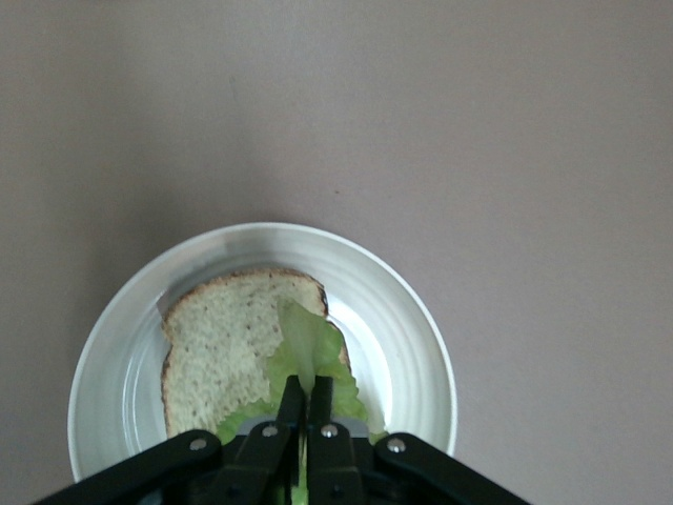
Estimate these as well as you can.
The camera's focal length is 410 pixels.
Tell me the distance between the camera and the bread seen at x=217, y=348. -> The depth is 219 millimeters.
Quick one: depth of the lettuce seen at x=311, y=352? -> Its depth is about 154 millimeters.
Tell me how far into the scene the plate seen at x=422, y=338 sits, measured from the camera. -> Roughly 225 millimeters from the viewpoint.
